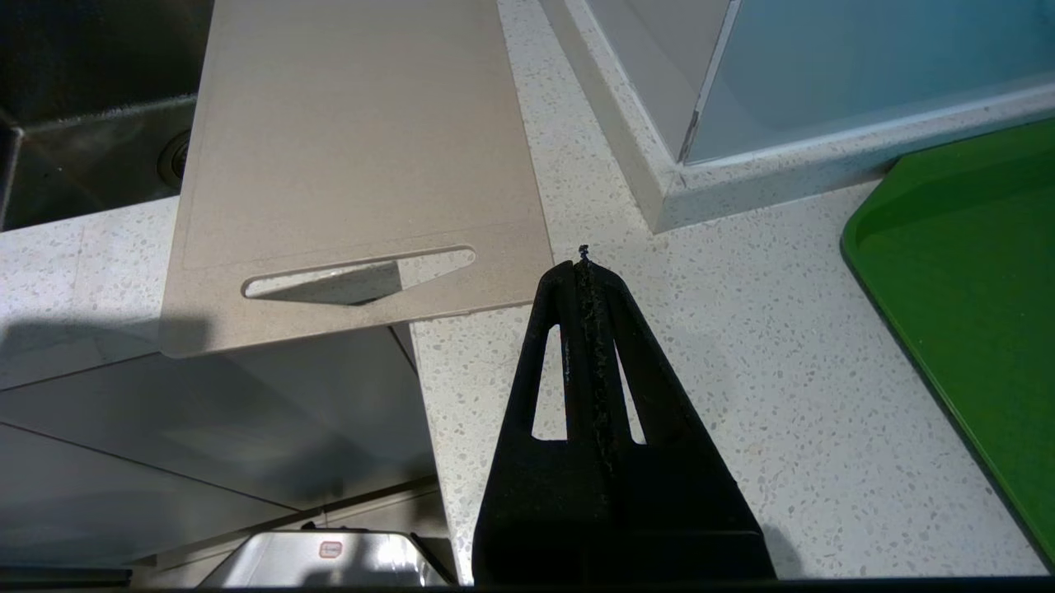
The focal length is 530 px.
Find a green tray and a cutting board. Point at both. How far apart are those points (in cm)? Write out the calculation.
Green tray: pixel (950, 229), depth ≈ 35.4 cm
Cutting board: pixel (360, 159), depth ≈ 40.9 cm
Offset across the image ≈ 42.0 cm
Depth offset = 40.9 − 35.4 = 5.5 cm
Distance = √(offset across the image² + depth offset²) = √(42.0² + 5.5²) = 42.4 cm
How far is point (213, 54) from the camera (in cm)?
47.6
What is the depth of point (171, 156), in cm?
68.7
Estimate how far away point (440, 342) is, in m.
0.327
